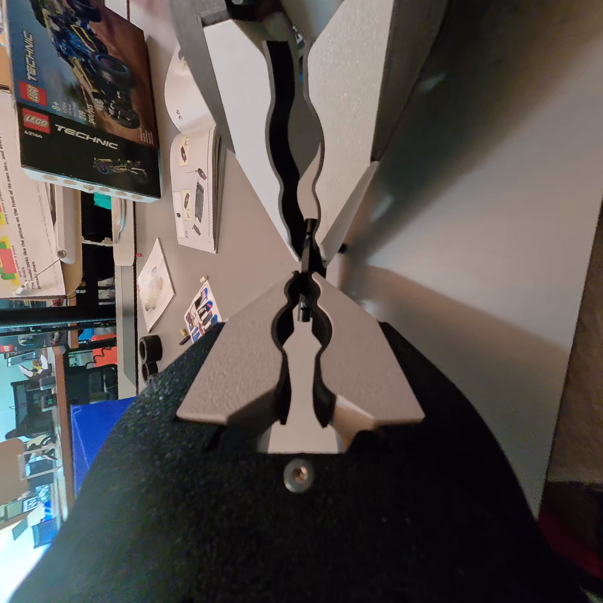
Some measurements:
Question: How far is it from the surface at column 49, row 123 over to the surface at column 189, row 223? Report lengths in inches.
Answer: Approximately 7.3 in.

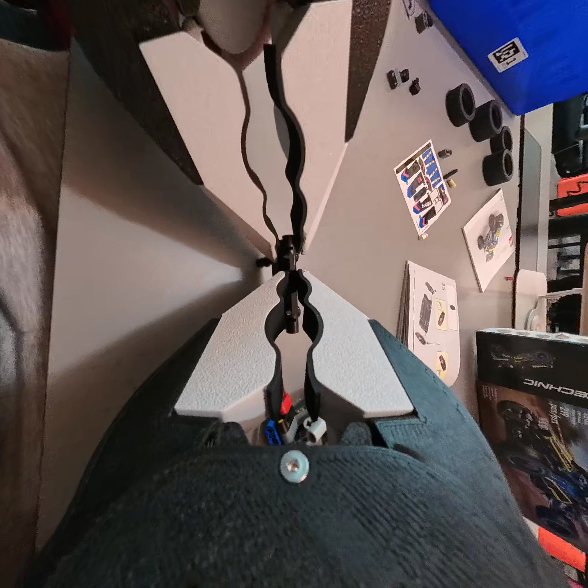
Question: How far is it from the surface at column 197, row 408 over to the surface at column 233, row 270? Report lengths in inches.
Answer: Approximately 4.3 in.

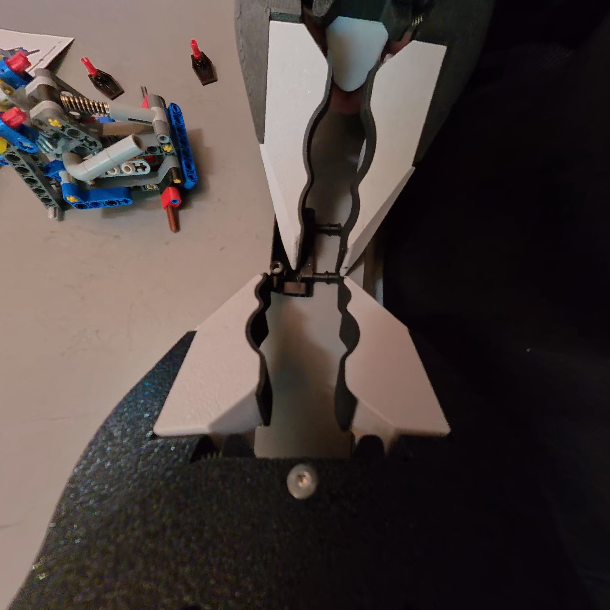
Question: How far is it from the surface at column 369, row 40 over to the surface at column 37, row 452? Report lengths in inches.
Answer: Approximately 10.2 in.

